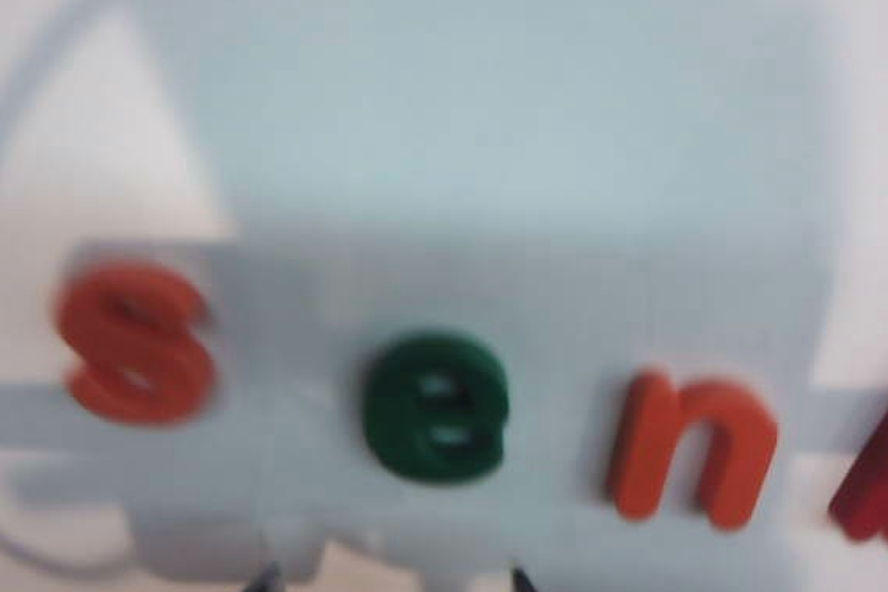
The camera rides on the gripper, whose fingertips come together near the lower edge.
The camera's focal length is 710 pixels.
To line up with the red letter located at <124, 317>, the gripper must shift left.
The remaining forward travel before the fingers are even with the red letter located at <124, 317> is 2 centimeters.
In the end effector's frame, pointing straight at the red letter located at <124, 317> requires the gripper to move up.
